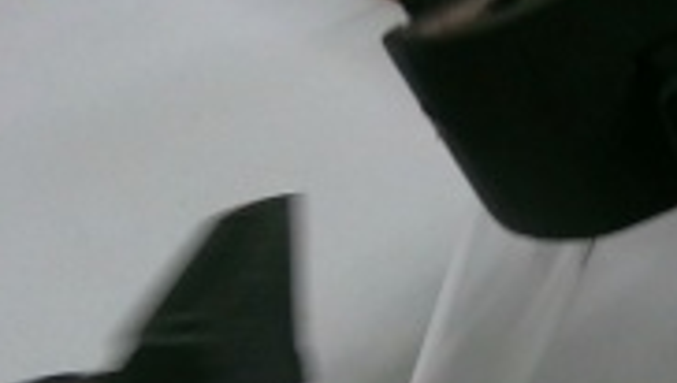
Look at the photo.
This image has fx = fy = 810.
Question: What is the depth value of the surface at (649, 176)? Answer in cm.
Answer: About 6.2 cm.

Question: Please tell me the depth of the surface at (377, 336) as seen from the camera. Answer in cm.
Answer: About 21.4 cm.

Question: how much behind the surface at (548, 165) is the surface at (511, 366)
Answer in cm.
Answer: About 13.6 cm.

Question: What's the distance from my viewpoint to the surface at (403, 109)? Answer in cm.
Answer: About 28.7 cm.

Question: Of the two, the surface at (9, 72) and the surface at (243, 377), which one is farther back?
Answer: The surface at (9, 72).

